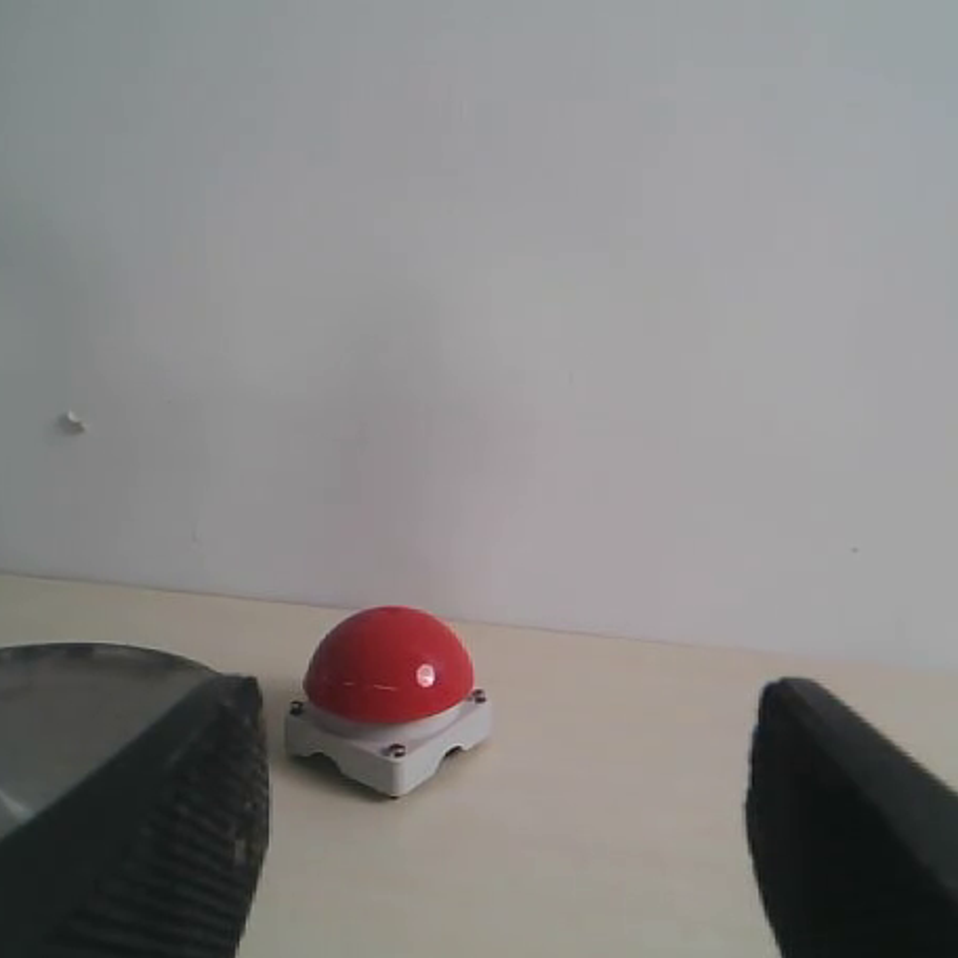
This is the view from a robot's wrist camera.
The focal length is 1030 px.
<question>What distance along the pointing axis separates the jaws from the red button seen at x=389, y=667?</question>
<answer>roughly 35.7 centimeters</answer>
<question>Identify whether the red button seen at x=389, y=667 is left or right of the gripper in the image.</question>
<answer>left</answer>
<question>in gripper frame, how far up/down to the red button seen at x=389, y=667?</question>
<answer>20.6 centimeters down</answer>
